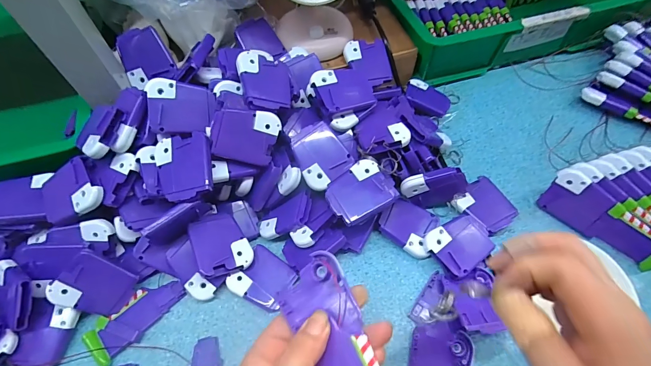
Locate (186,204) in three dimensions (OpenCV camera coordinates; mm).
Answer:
(-127, 20, 307)

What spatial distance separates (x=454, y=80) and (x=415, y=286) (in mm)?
302

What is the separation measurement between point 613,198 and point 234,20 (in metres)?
0.461

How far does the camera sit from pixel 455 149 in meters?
0.421

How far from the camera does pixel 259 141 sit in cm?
32.8

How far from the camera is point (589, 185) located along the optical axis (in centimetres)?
34.3

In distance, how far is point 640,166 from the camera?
35.2 centimetres

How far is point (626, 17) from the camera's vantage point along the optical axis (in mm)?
461

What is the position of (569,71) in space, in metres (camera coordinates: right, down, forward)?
(0.356, -0.163, 0.491)

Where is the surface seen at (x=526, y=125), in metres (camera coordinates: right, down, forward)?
(0.265, -0.075, 0.442)

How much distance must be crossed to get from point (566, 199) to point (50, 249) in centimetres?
51.4

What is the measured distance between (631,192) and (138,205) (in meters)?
0.495

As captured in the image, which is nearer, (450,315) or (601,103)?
(450,315)

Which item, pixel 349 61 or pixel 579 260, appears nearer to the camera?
pixel 579 260

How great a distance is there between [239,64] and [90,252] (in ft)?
0.745

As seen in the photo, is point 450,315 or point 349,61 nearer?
point 450,315

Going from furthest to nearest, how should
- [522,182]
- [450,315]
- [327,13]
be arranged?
1. [327,13]
2. [522,182]
3. [450,315]

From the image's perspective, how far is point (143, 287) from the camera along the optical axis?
33.9 cm

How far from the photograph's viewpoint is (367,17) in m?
0.461

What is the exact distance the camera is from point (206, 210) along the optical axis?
34.3cm

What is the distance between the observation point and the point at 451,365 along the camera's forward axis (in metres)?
0.297

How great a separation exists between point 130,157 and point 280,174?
14.4cm

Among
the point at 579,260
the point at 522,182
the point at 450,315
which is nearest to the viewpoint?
the point at 579,260
